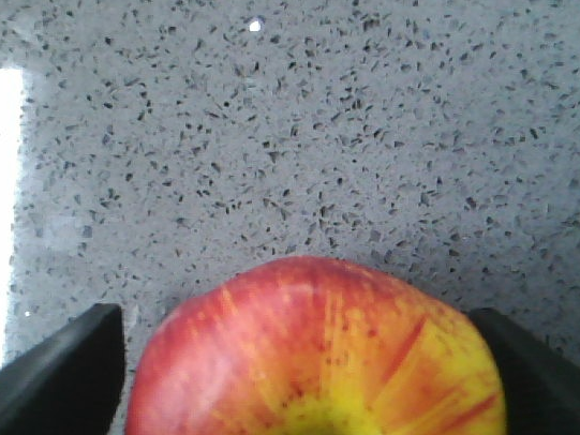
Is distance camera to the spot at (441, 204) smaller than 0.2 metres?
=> Yes.
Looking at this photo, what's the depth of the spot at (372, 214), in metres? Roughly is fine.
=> 0.15 metres.
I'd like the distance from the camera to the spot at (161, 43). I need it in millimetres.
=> 153 millimetres.
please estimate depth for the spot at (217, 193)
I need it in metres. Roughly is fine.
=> 0.15 metres.
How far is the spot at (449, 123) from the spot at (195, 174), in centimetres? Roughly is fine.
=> 7 centimetres.
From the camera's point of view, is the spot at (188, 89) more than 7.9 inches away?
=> No.
